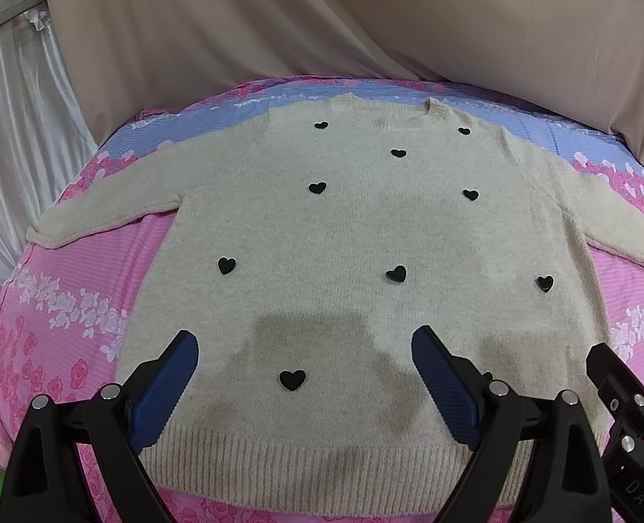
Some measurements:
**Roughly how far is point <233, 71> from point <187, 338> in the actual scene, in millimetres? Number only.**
632

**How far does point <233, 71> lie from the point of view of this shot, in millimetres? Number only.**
516

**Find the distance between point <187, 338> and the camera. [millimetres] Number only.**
101

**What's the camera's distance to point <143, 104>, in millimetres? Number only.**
539

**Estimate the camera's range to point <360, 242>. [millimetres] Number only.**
277

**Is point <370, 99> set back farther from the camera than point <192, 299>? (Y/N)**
Y

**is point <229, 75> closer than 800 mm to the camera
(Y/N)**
Y

